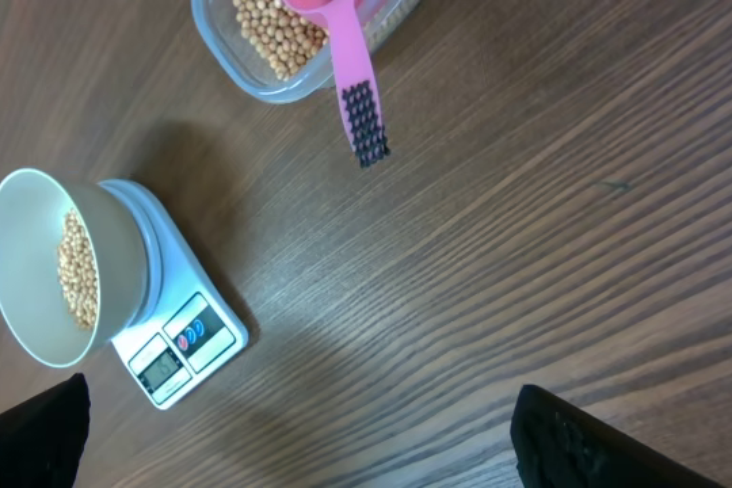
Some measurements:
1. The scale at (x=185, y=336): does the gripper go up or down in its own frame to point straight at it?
Move the gripper down.
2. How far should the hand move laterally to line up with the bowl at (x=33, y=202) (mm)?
About 247mm to the left.
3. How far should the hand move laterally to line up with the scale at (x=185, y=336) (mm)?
About 109mm to the left.
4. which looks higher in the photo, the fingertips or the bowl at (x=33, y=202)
The bowl at (x=33, y=202) is higher in the photo.
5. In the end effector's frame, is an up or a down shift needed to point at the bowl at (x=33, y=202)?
It's down.
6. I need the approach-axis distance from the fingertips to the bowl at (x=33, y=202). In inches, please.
Estimated 11.9in.
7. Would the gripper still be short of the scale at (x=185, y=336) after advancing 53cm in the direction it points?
no
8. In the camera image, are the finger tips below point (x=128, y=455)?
No.
